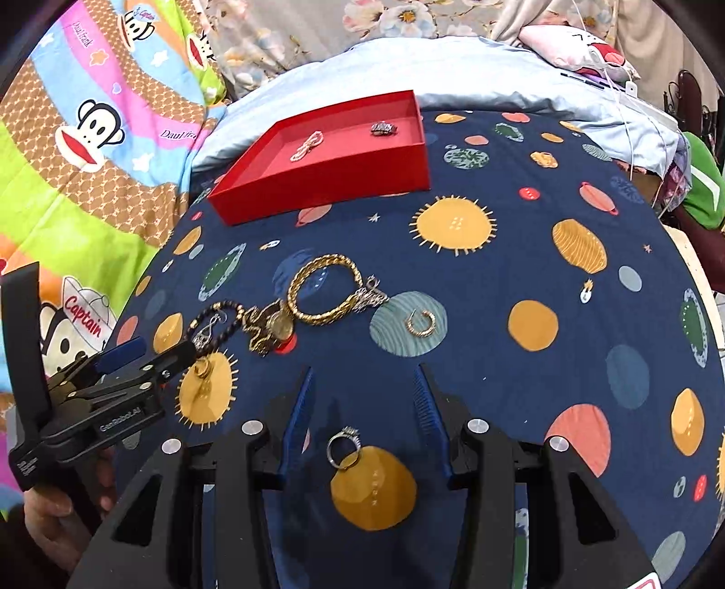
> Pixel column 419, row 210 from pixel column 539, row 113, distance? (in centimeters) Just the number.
37.4
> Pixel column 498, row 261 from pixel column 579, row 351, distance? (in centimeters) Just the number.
8.6
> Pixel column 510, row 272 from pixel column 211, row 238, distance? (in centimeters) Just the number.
32.9
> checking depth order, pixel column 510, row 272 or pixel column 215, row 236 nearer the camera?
pixel column 510, row 272
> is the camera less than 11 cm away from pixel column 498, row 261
No.
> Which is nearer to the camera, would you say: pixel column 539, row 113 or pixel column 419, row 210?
pixel column 419, row 210
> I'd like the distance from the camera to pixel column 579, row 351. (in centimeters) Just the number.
13.3
